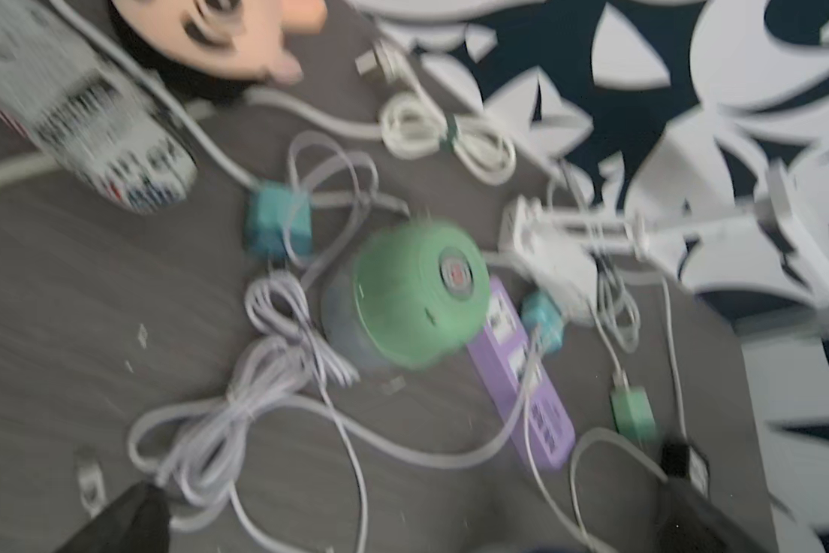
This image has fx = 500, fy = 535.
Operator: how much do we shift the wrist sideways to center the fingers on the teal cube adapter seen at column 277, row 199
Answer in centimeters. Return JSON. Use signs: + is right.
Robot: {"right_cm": -8.7}
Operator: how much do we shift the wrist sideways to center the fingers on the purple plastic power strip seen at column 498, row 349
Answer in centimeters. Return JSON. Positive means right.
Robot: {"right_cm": 8.9}
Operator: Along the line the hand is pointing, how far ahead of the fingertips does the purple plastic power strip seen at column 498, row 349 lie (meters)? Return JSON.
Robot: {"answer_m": 0.288}
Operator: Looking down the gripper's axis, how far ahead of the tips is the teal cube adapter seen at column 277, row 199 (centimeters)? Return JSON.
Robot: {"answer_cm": 27.1}
